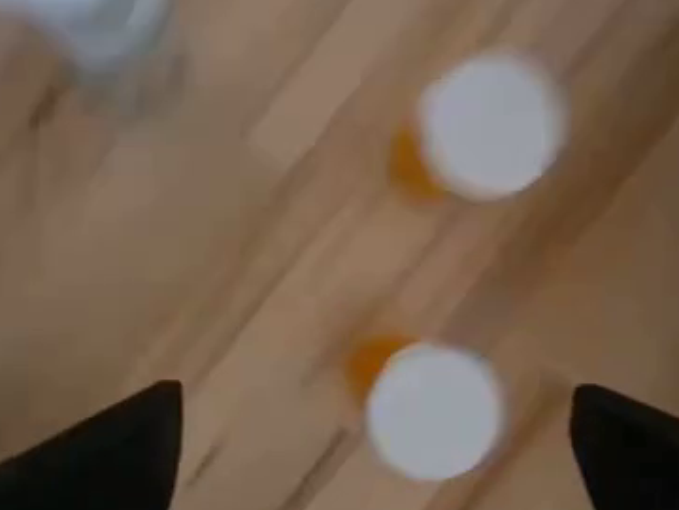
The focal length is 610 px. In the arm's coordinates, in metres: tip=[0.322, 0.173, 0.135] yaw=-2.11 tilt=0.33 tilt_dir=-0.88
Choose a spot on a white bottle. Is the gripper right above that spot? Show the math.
White bottle: at (97, 4)
Where the gripper would land: (318, 342)
Gap right in the image ≈ -0.067 m
Gap up in the image ≈ 0.098 m
Image right, in the arm's axes = (cos(yaw), sin(yaw)) = (cos(-2.11), sin(-2.11)) = (-0.513, -0.858)
Image up, in the arm's axes = (-sin(yaw), cos(yaw)) = (0.858, -0.513)
Move = gap right × image right + gap up × image up = -0.067 × (-0.513, -0.858) + 0.098 × (0.858, -0.513) = (0.118, 0.007) m
Target = tip + move = (0.322, 0.173) + (0.118, 0.007) = (0.440, 0.180) m
Length of the move = √(0.118² + 0.007²) = 0.118 m
Lined up (within 0.02 m)? 0.118 ≥ 0.02, so no
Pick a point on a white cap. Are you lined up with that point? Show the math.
White cap: at (491, 106)
Where the gripper would land: (318, 342)
Gap right in the image ≈ 0.049 m
Gap up in the image ≈ 0.080 m
Image right, in the arm's axes = (cos(yaw), sin(yaw)) = (cos(-2.11), sin(-2.11)) = (-0.513, -0.858)
Image up, in the arm's axes = (-sin(yaw), cos(yaw)) = (0.858, -0.513)
Move = gap right × image right + gap up × image up = 0.049 × (-0.513, -0.858) + 0.080 × (0.858, -0.513) = (0.044, -0.083) m
Target = tip + move = (0.322, 0.173) + (0.044, -0.083) = (0.366, 0.090) m
Length of the move = √(0.044² + (-0.083)²) = 0.094 m
Lined up (within 0.02 m)? 0.094 ≥ 0.02, so no
